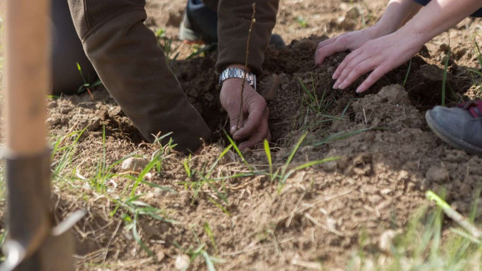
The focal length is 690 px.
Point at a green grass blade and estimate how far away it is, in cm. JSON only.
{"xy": [343, 136], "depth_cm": 110.4}
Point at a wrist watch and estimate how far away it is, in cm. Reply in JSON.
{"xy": [238, 75], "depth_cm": 127.6}
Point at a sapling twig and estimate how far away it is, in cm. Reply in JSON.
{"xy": [245, 64], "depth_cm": 116.1}
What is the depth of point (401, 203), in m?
0.98
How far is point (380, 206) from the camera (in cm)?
97.2
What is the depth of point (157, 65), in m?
1.19
